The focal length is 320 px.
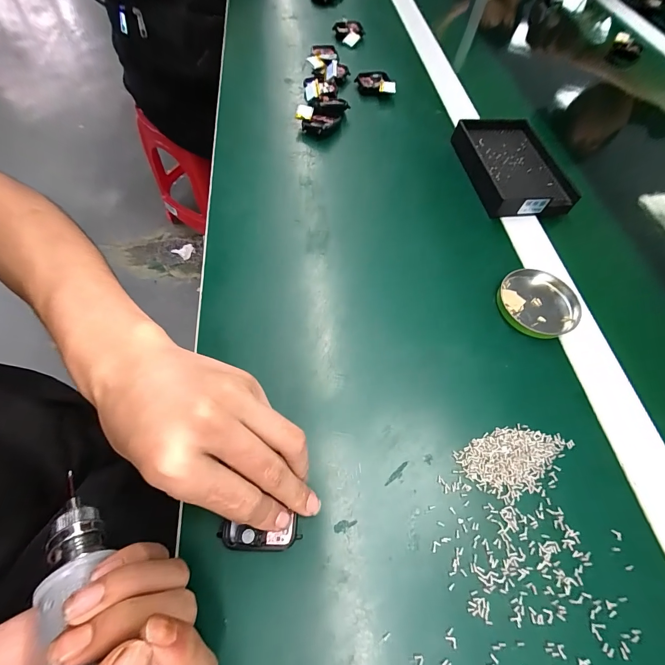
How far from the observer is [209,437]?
0.479ft

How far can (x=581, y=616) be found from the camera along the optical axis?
0.607 ft

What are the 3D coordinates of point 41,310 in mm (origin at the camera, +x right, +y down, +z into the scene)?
(-184, -14, 204)

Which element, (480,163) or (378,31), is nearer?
(480,163)

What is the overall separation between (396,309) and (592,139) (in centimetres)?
128.2

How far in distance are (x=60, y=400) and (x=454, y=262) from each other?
439mm

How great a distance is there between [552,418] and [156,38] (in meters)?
0.85

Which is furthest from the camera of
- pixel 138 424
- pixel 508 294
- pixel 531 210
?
pixel 531 210

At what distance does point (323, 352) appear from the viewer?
0.26m

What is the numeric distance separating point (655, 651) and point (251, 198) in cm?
43.7

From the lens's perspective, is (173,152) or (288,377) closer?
(288,377)

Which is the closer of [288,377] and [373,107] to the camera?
[288,377]

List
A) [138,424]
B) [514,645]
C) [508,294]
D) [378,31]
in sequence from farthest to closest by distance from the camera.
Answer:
[378,31], [508,294], [514,645], [138,424]

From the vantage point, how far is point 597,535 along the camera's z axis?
0.670 feet

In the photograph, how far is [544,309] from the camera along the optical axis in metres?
0.28

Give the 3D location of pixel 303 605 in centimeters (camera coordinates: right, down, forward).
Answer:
(-1.7, 15.5, 18.3)

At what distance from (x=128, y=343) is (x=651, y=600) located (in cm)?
34.3

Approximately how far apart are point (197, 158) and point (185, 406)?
911mm

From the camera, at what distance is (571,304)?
28.5 cm

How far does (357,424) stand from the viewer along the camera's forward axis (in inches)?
9.08

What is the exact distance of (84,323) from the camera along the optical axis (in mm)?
196

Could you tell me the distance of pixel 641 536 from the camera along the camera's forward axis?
8.11 inches

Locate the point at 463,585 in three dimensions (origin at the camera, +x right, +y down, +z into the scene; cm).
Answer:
(7.7, 14.9, 18.9)
